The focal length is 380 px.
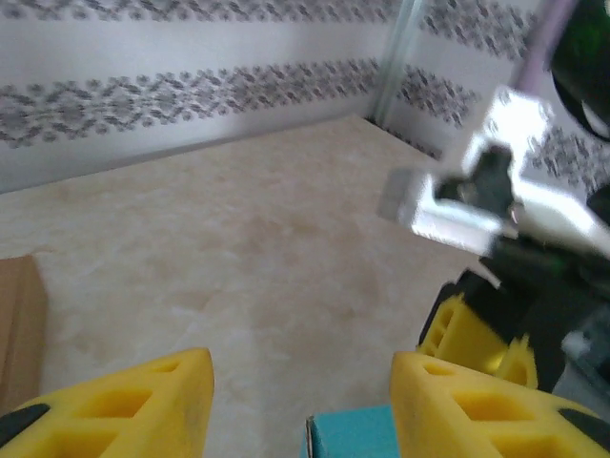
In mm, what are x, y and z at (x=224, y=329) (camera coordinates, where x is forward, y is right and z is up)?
(330, -65, -86)

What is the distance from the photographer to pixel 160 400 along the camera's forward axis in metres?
0.066

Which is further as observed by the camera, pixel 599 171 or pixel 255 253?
pixel 599 171

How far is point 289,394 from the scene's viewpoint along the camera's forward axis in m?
0.295

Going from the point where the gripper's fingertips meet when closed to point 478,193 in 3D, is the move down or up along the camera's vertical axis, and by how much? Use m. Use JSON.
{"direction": "up", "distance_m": 0.048}

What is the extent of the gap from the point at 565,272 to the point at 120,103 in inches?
19.84

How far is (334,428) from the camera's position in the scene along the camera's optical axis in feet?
0.498

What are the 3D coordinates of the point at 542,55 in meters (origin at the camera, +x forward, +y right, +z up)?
(0.146, 0.096, 0.069)

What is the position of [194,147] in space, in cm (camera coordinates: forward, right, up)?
(58.0, -16.1, 13.1)

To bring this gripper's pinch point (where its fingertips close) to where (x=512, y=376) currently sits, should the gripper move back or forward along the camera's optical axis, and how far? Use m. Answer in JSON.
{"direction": "forward", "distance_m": 0.044}

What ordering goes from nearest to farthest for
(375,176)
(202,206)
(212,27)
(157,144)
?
1. (202,206)
2. (212,27)
3. (157,144)
4. (375,176)

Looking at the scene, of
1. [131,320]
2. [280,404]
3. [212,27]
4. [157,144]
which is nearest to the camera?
[280,404]

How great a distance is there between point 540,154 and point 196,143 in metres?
0.553

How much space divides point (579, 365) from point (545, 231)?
0.052 metres

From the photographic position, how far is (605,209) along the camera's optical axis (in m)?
0.151

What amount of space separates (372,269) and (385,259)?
0.028m

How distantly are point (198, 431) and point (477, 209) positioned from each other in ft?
0.362

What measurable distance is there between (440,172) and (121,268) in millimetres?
328

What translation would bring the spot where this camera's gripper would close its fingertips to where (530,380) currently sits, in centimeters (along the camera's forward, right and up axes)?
(3.4, 7.9, -1.7)

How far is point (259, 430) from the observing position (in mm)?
270

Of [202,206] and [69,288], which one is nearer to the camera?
[69,288]

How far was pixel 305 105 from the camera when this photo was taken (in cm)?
68.3

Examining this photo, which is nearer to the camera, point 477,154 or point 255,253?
point 477,154

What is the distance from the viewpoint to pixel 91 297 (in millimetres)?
333

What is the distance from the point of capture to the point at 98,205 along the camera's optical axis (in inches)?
16.84

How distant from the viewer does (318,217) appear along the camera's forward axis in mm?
479

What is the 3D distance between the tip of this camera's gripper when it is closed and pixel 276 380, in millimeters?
226
